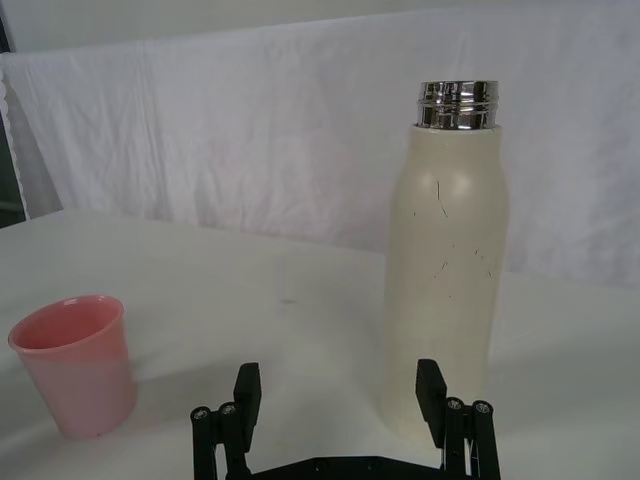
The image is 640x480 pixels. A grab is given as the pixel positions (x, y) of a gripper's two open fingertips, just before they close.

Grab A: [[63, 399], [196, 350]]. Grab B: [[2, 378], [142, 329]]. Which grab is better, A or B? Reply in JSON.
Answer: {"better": "B", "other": "slips"}

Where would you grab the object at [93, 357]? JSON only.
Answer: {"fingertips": [[1, 382], [144, 331]]}

